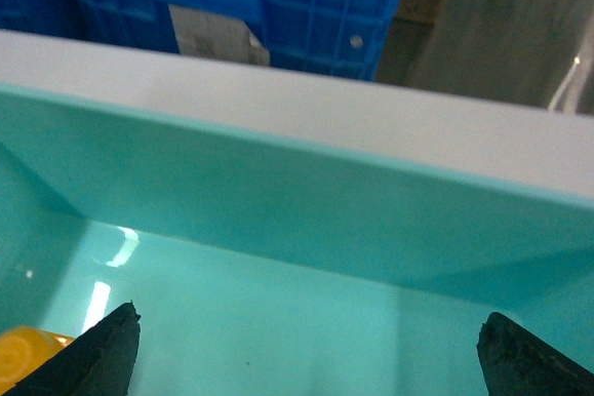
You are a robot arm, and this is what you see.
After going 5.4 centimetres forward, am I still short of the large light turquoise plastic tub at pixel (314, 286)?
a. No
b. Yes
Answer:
b. Yes
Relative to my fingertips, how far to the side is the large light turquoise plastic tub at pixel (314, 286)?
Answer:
0.013 metres to the right
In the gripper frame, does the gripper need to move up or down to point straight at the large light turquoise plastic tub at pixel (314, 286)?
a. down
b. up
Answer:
a. down
